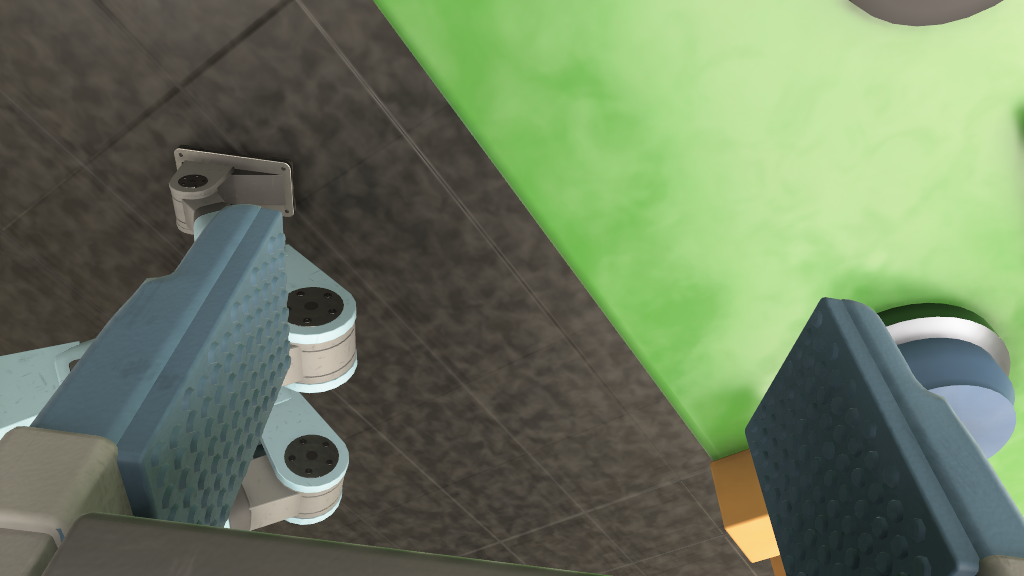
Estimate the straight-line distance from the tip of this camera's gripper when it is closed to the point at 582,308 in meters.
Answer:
1.429

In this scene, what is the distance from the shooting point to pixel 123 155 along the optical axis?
137.7 centimetres

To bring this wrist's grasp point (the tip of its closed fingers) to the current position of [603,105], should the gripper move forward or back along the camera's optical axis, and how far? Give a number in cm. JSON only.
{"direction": "forward", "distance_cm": 23.6}

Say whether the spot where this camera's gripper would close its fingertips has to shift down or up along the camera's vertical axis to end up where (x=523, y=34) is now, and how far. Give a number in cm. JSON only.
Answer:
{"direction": "up", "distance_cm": 13.6}

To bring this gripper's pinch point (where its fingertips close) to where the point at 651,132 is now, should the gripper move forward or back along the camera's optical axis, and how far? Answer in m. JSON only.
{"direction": "forward", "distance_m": 0.244}

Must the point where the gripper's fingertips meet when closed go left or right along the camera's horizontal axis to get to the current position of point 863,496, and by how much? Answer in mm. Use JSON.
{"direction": "right", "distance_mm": 47}

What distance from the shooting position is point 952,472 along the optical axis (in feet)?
0.304

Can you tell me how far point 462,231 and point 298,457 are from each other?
551mm

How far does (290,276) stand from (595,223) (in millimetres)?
763

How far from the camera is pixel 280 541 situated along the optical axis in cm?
6.3

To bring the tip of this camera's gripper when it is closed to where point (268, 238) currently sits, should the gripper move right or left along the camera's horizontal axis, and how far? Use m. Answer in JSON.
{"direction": "left", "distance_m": 0.044}

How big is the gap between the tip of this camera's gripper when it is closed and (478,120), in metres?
0.265

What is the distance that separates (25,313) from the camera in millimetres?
1642

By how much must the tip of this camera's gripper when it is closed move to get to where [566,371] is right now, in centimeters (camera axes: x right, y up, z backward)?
(12.7, -19.4, -153.8)

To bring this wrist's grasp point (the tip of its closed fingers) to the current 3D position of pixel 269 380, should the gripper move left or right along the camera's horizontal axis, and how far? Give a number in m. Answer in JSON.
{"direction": "left", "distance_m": 0.049}

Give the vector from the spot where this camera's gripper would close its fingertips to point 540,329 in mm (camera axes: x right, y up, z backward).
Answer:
(61, -88, -1463)

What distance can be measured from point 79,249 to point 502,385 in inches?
39.66

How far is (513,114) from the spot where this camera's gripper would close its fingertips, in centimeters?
26.2

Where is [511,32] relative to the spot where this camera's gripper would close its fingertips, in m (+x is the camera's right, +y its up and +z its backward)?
(-0.006, 0.137, -0.216)

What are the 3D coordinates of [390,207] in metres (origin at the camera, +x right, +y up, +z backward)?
(-0.251, 0.166, -1.418)
